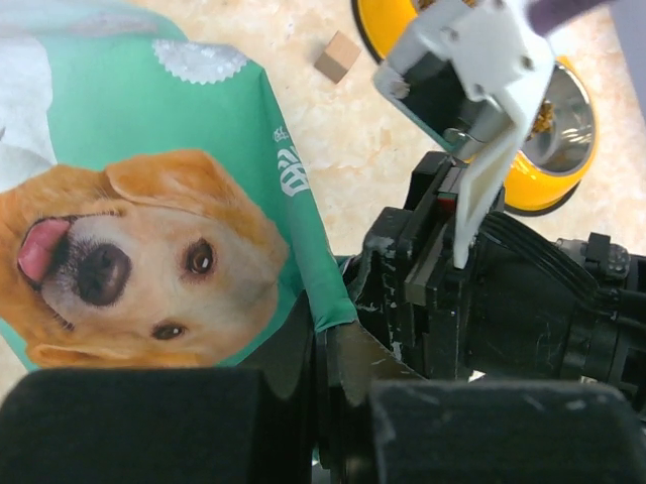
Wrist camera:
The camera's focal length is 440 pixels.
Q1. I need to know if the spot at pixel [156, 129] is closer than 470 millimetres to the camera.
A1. Yep.

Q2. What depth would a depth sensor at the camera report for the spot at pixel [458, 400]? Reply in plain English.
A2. The camera is 33 millimetres from the spot at pixel [458, 400].

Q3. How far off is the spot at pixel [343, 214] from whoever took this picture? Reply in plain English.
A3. That's 435 millimetres.

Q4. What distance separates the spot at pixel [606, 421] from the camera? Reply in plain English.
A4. I'd say 31 millimetres.

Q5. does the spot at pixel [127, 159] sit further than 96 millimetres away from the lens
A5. Yep.

